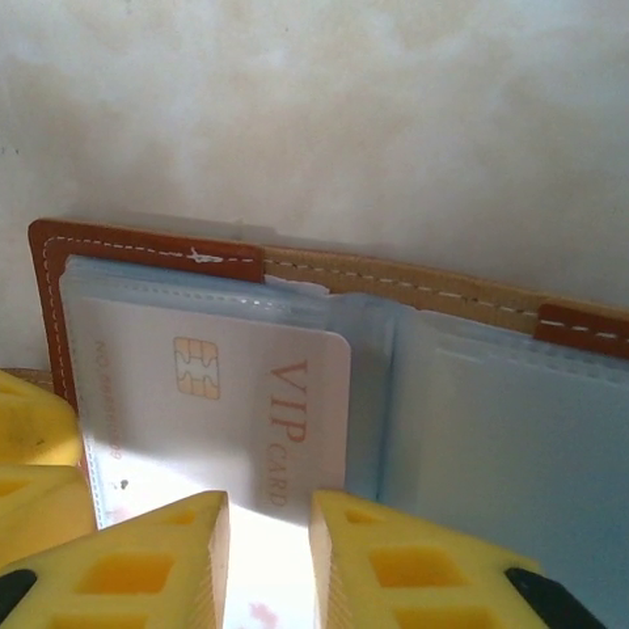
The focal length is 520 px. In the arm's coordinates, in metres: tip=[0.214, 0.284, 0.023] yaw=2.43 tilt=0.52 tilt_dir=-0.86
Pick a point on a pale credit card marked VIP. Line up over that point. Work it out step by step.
Pale credit card marked VIP: pixel (244, 408)
Spot straight below the gripper: (281, 503)
Offset right in the image: about -0.007 m
Offset up in the image: about 0.019 m
Image right, in the arm's axes = (cos(yaw), sin(yaw)) = (cos(2.43), sin(2.43)) = (-0.757, 0.653)
Image up, in the arm's axes = (-sin(yaw), cos(yaw)) = (-0.653, -0.757)
Move = offset right * image right + offset up * image up = -0.007 * (-0.757, 0.653) + 0.019 * (-0.653, -0.757) = (-0.007, -0.019) m
Goal = tip + move = (0.214, 0.284) + (-0.007, -0.019) = (0.207, 0.265) m
Distance to move = sqrt((-0.007)^2 + (-0.019)^2) = 0.02025 m
Lined up before the move (within 0.02 m)? 0.02025 >= 0.02, so no
